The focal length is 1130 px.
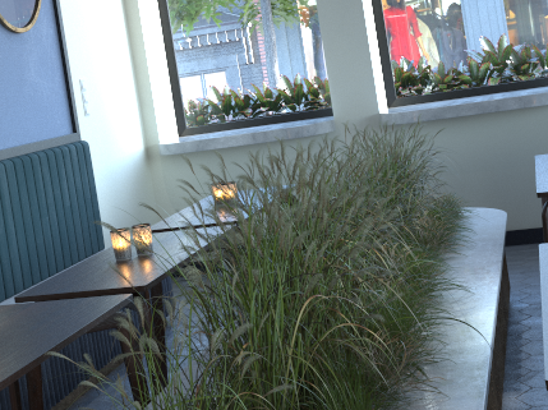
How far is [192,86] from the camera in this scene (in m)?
8.73

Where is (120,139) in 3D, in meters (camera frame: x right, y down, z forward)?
(-1.06, -0.45, 7.84)

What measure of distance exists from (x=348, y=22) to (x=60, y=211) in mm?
2592

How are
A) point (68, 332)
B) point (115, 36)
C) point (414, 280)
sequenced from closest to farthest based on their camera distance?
point (68, 332)
point (414, 280)
point (115, 36)

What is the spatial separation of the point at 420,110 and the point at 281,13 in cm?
151

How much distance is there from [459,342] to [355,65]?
4.47 m

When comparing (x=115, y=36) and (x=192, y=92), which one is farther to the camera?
(x=192, y=92)

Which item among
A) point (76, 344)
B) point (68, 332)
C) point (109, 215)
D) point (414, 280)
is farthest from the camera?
point (109, 215)

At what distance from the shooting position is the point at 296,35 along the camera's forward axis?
27.9 feet

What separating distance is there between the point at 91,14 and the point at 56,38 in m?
0.69

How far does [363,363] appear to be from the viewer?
3012mm

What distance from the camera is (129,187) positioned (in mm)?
7912

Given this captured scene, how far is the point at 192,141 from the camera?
7.96 m

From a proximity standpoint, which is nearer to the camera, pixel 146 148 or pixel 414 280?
pixel 414 280

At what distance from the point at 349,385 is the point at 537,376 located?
2.34 meters

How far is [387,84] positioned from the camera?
840 cm

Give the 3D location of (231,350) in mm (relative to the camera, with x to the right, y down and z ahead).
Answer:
(-102, 341, 2717)

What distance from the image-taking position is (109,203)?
7.49 m

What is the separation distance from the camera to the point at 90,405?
529 cm

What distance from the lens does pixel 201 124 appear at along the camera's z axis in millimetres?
8765

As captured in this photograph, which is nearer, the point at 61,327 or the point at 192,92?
the point at 61,327

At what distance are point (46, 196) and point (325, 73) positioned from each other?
2.88 metres

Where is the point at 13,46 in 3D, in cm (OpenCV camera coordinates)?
(-148, -90, 630)
